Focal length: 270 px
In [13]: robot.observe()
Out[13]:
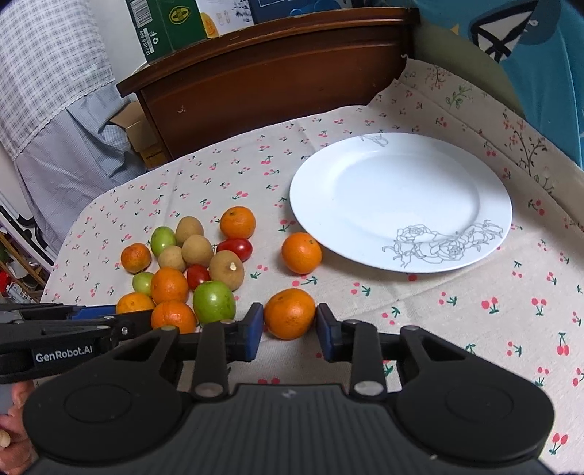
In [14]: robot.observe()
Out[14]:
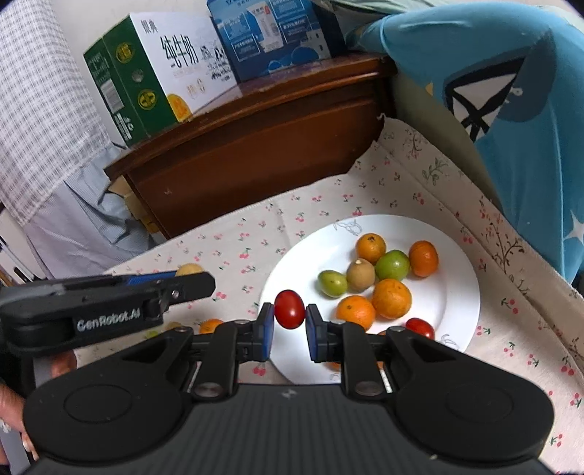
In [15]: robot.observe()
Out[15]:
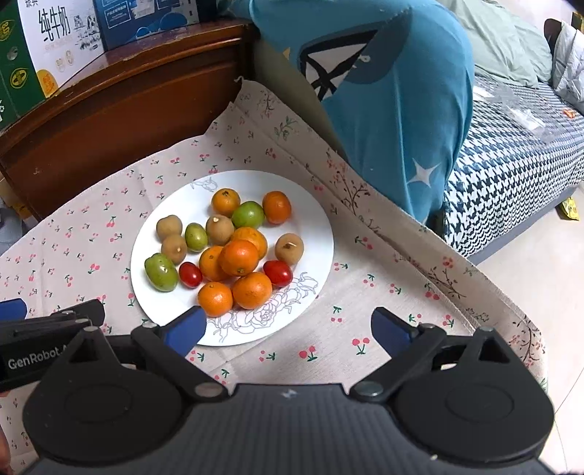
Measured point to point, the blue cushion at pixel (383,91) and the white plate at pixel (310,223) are 15.2 cm apart.
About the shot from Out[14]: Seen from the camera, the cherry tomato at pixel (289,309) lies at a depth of 14.2 cm.
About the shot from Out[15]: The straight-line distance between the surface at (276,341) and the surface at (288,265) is 6.7 cm.
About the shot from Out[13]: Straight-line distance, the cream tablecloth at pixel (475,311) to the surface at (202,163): 36.6 cm.
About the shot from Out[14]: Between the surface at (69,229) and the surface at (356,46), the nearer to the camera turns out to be the surface at (356,46).
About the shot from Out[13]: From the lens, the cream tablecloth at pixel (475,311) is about 14.3 cm away.
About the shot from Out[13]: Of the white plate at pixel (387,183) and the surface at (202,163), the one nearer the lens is the white plate at pixel (387,183).
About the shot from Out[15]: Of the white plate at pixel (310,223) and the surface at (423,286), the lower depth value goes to the surface at (423,286).
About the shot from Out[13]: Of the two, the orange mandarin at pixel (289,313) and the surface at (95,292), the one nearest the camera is the orange mandarin at pixel (289,313).
